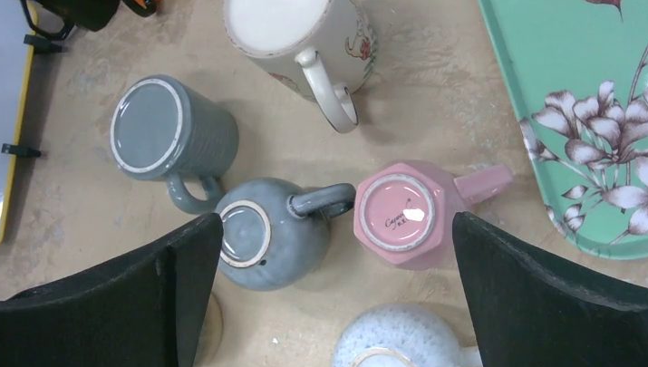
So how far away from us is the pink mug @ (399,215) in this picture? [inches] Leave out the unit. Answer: 9.5
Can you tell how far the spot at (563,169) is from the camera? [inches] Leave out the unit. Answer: 11.7
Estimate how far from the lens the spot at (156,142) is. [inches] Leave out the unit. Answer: 14.4
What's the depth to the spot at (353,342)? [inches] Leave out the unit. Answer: 10.8
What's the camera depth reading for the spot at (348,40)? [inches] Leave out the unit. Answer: 12.6
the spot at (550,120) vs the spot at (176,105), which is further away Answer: spot at (176,105)
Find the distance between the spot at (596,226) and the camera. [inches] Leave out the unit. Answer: 11.2
